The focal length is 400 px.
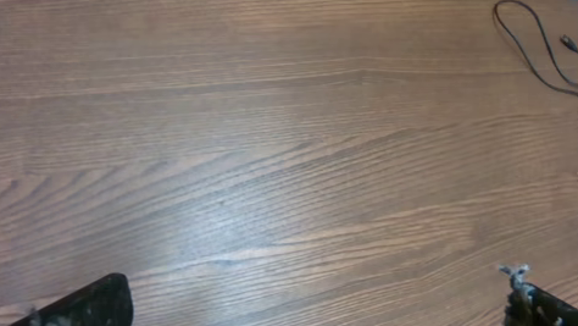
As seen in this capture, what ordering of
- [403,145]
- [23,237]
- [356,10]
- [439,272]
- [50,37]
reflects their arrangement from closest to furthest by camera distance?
[23,237] < [50,37] < [439,272] < [403,145] < [356,10]

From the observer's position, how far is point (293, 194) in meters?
0.517

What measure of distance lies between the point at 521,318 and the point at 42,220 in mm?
463

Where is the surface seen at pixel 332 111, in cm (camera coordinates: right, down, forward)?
(6.3, -7.4, 56.8)

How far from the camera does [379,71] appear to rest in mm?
614

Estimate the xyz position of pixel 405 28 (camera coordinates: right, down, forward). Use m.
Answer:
(0.198, -0.228, 0.655)

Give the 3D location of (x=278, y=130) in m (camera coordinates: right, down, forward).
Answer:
(-0.013, -0.044, 0.536)

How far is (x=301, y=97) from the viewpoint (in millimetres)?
561

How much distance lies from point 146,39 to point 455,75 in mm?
488

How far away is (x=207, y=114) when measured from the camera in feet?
1.687

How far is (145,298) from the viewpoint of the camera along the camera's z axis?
17.21 inches

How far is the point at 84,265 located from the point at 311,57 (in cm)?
38.9

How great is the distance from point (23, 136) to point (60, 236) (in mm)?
116

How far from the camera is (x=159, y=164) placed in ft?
1.574

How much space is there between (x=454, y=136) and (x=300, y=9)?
1.034ft

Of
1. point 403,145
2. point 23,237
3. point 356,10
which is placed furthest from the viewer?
point 356,10

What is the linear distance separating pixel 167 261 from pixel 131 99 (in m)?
0.197

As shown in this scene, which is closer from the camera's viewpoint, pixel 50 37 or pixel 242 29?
pixel 50 37

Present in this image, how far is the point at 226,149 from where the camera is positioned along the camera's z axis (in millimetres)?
508

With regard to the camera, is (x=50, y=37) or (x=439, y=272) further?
(x=439, y=272)

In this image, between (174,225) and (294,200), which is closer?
(174,225)

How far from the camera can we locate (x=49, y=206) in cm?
43.7

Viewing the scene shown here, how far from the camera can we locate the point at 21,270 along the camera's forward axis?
0.414 meters
